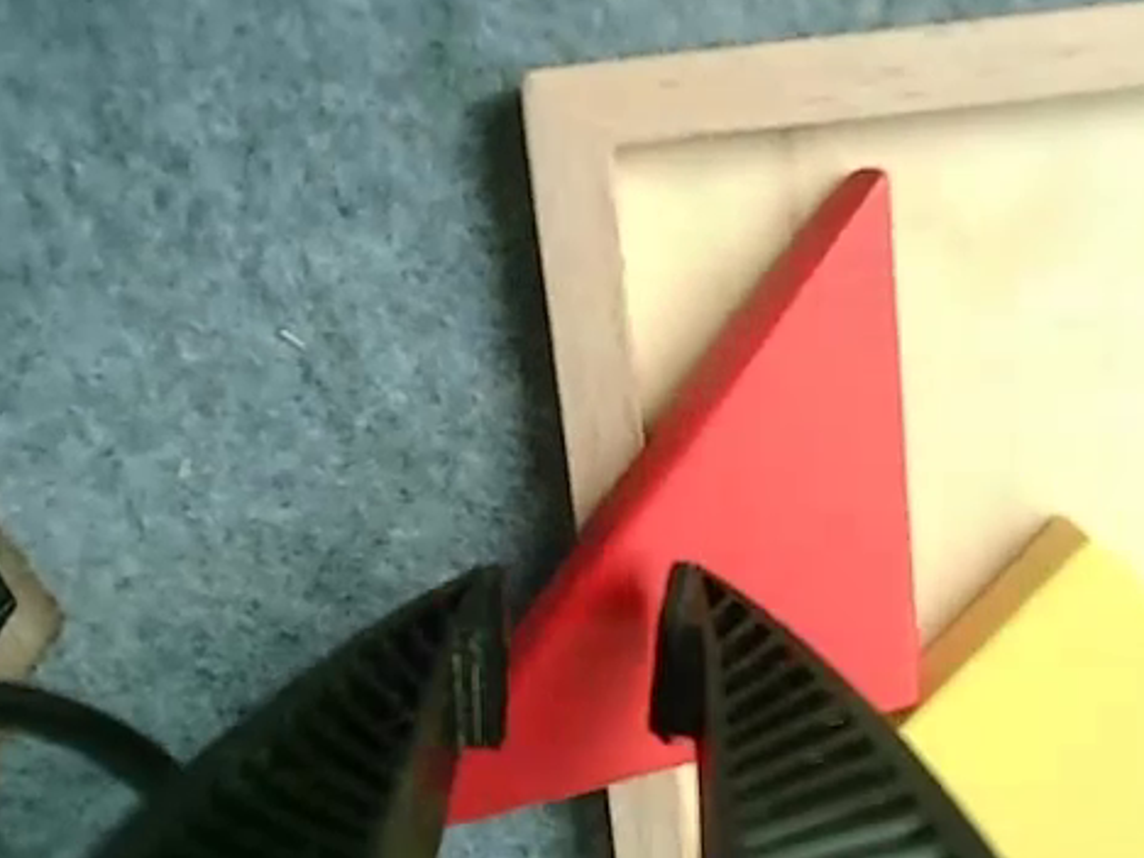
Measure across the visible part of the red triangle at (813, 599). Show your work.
True size ≈ 4.5 cm
Edges: (627, 471), (917, 670)
Size in pixels = √((917 − 627)² + (670 − 471)²) = 352 px
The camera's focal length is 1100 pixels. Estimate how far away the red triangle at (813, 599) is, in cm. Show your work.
Depth = focal length × true size ÷ size in pixels = 1100 × 4.5 ÷ 352 = 14.1 cm
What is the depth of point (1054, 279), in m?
0.135
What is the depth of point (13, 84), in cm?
13.1
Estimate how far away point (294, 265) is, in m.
0.137
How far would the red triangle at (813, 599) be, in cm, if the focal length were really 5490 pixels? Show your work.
Depth = focal length × true size ÷ size in pixels = 5490 × 4.5 ÷ 352 = 70.2 cm
